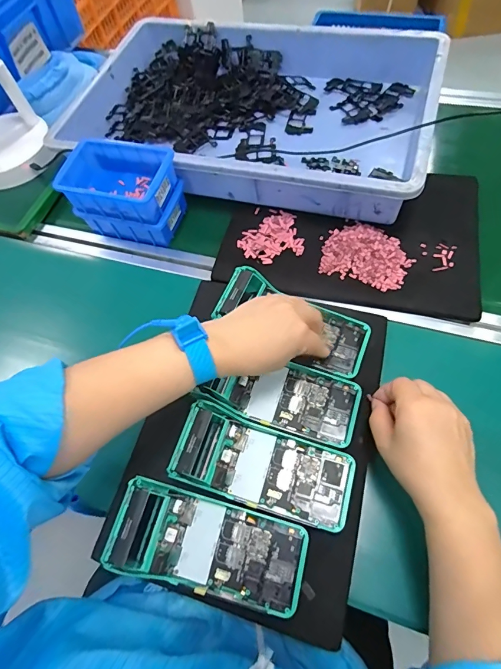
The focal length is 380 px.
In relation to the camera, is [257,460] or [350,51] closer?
[257,460]

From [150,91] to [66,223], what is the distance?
0.288 m

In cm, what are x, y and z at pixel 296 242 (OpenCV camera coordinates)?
(6.4, -12.8, 52.8)

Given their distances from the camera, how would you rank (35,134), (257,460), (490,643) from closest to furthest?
(490,643) → (257,460) → (35,134)

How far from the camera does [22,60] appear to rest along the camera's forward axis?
0.696 metres

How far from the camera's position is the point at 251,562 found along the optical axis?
348 millimetres

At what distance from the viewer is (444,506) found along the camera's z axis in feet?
0.958

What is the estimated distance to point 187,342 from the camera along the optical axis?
1.065ft

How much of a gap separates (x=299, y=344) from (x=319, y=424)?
0.098 metres

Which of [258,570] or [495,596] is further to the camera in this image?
[258,570]

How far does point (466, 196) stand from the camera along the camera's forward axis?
20.62 inches

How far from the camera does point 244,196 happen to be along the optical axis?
563 mm

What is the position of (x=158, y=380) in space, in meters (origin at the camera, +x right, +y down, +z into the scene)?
(-0.078, 0.039, 0.322)

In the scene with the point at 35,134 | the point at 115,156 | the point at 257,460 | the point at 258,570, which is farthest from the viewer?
the point at 35,134

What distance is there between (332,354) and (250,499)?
0.177 m

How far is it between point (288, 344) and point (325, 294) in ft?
0.529

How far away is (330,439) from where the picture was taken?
1.276 ft

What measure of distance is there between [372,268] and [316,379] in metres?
0.173

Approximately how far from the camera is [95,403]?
301 millimetres

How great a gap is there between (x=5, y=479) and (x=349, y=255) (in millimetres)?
436

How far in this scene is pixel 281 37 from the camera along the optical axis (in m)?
0.656

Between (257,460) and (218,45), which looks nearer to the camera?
(257,460)

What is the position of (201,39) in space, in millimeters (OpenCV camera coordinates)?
(-87, -522, 671)
